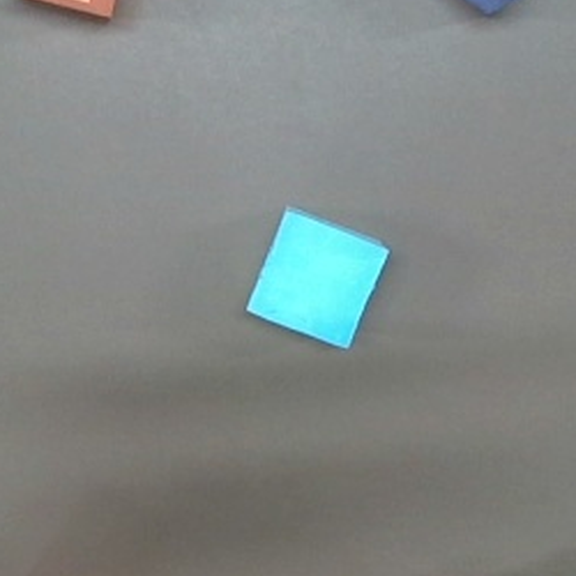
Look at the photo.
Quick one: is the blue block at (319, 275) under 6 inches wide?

Yes

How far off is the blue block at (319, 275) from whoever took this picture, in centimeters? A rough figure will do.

49 centimeters

